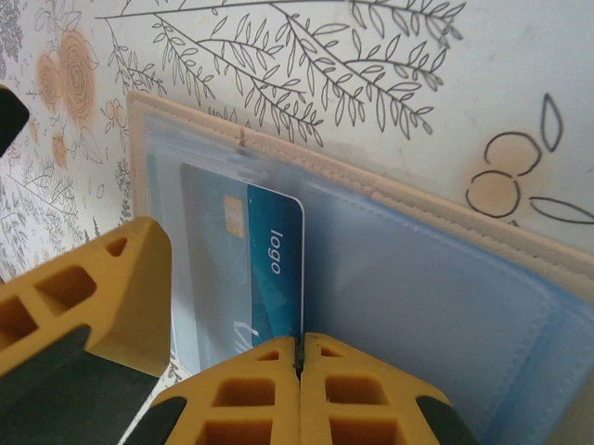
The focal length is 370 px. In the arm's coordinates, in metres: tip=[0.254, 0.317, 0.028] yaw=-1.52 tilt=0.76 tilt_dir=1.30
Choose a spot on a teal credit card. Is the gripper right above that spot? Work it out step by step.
Teal credit card: at (276, 269)
Where the gripper would land: (322, 340)
Offset right in the picture ≈ -0.012 m
Offset up in the picture ≈ 0.019 m
Picture right, in the arm's axes = (cos(yaw), sin(yaw)) = (cos(-1.52), sin(-1.52)) = (0.051, -0.999)
Picture up, in the arm's axes = (-sin(yaw), cos(yaw)) = (0.999, 0.051)
Move = offset right × picture right + offset up × picture up = -0.012 × (0.051, -0.999) + 0.019 × (0.999, 0.051) = (0.018, 0.013) m
New position = tip + move = (0.254, 0.317) + (0.018, 0.013) = (0.272, 0.330) m
Length of the move = √(0.018² + 0.013²) = 0.022 m
Lined up (within 0.02 m)? 0.022 ≥ 0.02, so no
